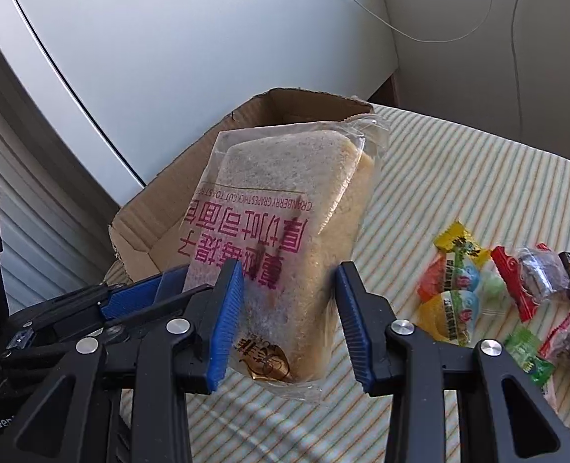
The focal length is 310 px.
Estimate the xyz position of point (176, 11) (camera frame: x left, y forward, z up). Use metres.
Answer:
(0.130, 0.274, 0.253)

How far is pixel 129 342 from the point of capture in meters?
0.076

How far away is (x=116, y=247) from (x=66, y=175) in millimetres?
225

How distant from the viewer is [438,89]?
58.9 cm

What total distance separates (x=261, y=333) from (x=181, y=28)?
34.9cm

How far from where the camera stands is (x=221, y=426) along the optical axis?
7.51 inches

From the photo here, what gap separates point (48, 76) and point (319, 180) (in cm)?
29.8

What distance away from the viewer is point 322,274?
4.31 inches

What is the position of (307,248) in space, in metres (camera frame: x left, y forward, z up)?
(-0.008, 0.108, -0.006)

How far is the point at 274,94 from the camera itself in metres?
0.348

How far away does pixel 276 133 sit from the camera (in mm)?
139

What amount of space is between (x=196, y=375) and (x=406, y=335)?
0.178ft

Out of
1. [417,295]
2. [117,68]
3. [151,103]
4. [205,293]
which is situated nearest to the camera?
[205,293]

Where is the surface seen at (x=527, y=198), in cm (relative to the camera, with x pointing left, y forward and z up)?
(-21.3, 20.6, 2.1)

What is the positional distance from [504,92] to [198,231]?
0.648 metres

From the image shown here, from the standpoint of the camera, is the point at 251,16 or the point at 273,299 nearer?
the point at 273,299

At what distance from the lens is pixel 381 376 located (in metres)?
0.066

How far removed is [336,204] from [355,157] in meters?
0.020

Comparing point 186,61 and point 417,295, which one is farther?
point 186,61

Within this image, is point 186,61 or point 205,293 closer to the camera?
point 205,293

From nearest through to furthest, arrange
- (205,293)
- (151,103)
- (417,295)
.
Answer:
(205,293), (417,295), (151,103)

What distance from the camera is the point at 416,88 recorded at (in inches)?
25.13

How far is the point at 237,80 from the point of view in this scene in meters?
0.376
